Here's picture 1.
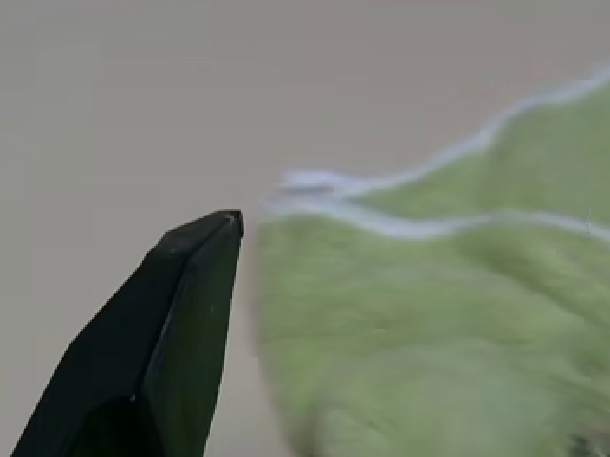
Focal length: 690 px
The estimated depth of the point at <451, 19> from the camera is 42.2 centimetres.
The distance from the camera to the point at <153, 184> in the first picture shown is 32.1 centimetres.
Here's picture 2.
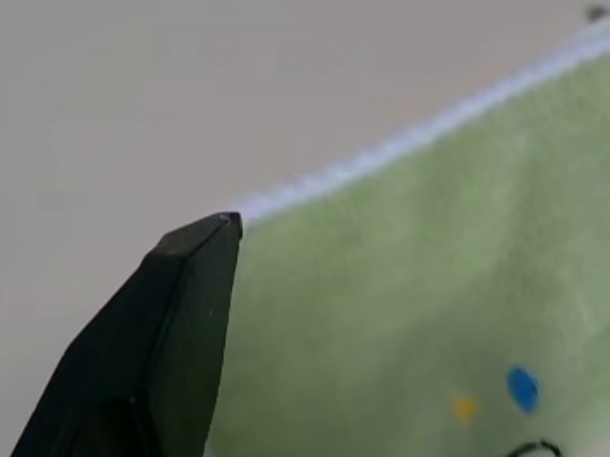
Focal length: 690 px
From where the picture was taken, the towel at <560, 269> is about 21.3 centimetres away.
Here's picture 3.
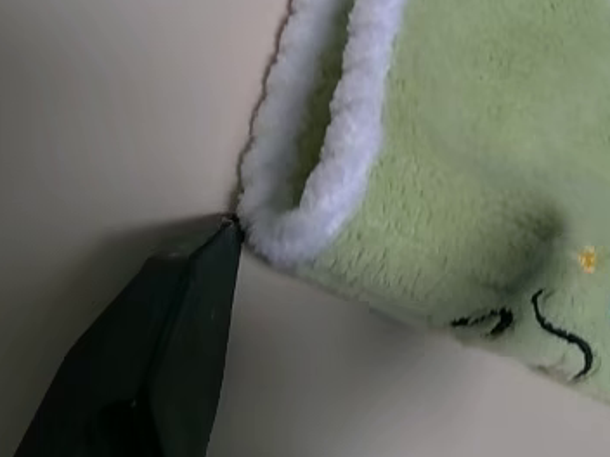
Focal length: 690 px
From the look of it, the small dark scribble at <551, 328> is 15.0 centimetres from the camera.
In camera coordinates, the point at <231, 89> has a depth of 12.8 centimetres.
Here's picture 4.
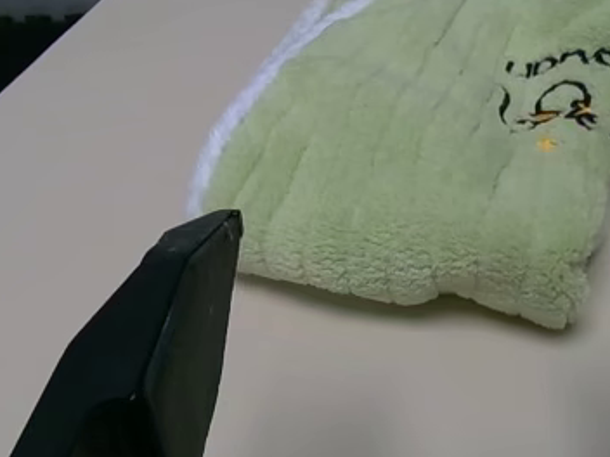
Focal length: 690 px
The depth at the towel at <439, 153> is 21.3 centimetres.
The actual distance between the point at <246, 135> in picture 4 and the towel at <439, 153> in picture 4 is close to 7.2 centimetres.
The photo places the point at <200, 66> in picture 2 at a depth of 26.6 centimetres.
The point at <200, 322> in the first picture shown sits 10.1 centimetres from the camera.
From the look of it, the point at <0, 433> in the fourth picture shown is 21.0 centimetres from the camera.
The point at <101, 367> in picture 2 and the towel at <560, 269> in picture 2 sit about 16.6 centimetres from each other.
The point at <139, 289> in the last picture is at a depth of 9.4 centimetres.
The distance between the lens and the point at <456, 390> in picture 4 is 18.5 centimetres.
